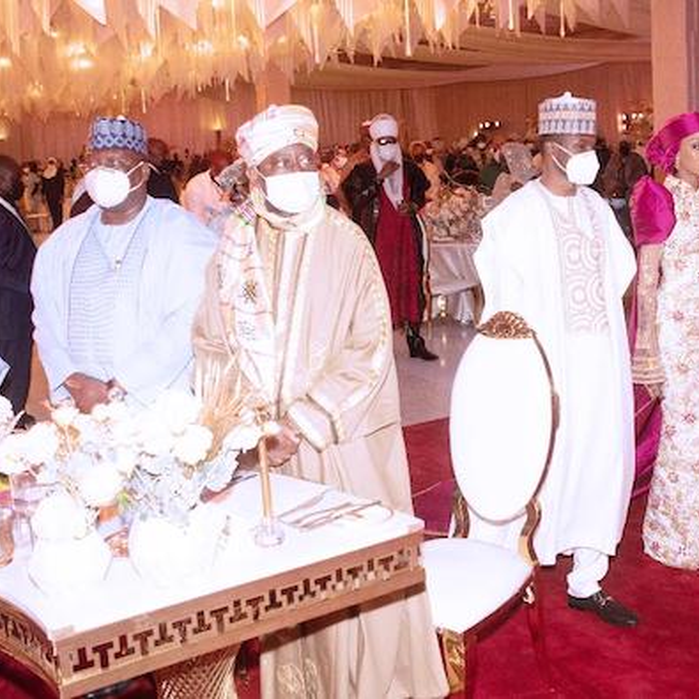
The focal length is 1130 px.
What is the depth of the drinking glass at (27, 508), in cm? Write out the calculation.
Endpoints: (24, 473), (30, 543)
Physical size ≈ 14.4 cm
Size in the image = √((30 - 24)² + (543 - 473)²) = 70 px
Distance from the camera = focal length × physical size / size in the image = 1130 × 14.4 / 70 = 232.5 cm
